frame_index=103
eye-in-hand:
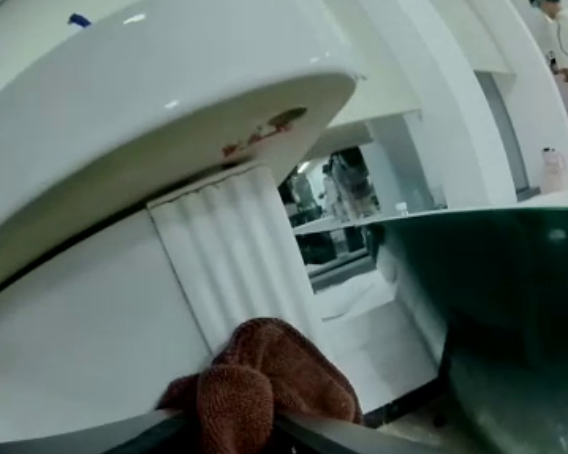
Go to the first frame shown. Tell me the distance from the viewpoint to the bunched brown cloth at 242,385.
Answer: about 7.7 centimetres
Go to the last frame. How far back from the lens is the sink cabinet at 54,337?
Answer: about 7.2 centimetres
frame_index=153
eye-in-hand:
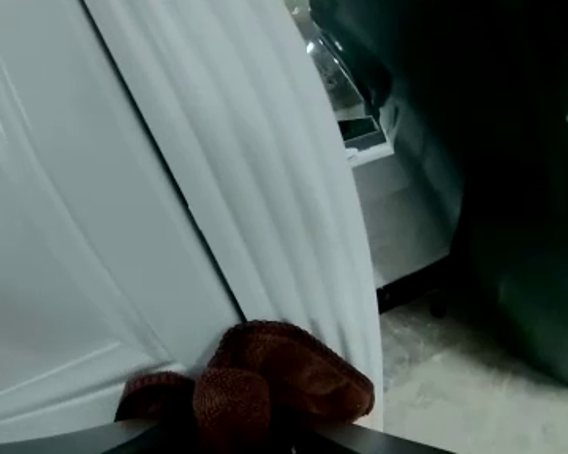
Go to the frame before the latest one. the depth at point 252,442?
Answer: about 6.7 centimetres
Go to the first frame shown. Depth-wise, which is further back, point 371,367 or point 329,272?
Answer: point 329,272
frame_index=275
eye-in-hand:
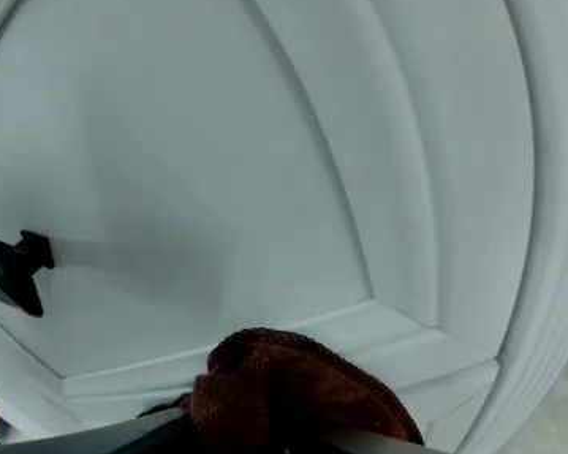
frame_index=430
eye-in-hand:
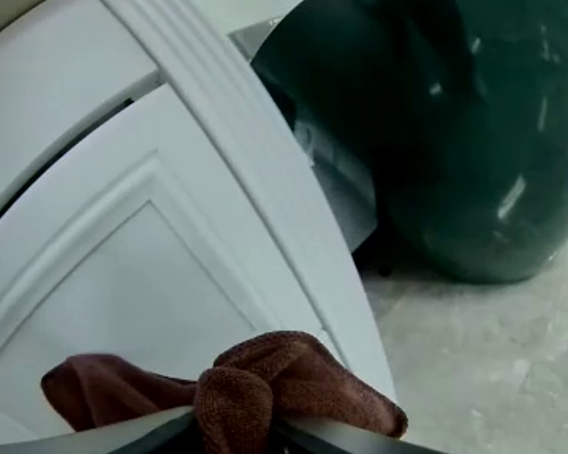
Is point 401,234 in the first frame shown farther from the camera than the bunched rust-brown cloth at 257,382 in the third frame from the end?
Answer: yes
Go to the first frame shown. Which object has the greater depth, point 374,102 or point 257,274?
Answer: point 374,102
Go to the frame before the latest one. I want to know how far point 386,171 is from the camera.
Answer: about 5.2 centimetres
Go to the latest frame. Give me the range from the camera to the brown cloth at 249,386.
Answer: about 7.6 centimetres
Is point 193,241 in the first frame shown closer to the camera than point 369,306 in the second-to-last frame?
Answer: no
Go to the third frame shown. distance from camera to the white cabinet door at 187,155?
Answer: about 5.3 centimetres
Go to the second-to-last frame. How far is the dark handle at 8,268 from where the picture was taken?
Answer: about 4.3 centimetres
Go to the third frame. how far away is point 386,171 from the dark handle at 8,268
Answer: about 10.7 centimetres
